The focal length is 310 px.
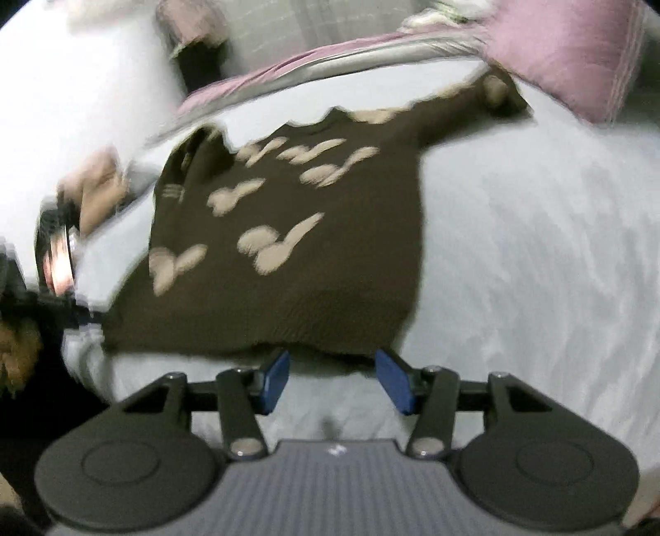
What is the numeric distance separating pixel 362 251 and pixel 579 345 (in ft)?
0.640

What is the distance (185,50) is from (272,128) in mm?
2350

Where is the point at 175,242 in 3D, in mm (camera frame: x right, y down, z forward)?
(-234, -60, 404)

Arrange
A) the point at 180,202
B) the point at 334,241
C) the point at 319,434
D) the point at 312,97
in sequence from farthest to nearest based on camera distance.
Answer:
1. the point at 312,97
2. the point at 180,202
3. the point at 334,241
4. the point at 319,434

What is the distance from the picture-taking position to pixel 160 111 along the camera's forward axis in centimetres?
199.6

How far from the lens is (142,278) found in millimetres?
361

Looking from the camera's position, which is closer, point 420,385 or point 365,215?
point 420,385

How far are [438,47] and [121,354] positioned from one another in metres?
1.225

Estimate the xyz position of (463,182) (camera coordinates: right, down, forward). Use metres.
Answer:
(0.147, -0.117, 0.321)

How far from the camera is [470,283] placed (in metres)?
0.232

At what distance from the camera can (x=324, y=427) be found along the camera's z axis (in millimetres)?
190

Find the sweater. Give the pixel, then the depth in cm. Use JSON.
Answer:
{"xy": [330, 268], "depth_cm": 25.9}

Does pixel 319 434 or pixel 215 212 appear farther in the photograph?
pixel 215 212

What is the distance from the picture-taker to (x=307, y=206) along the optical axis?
0.350 m

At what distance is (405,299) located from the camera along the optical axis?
9.26 inches

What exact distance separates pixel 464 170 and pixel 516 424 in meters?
0.346

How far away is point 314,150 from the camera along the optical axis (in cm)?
45.7

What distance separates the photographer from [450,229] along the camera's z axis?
0.910 ft
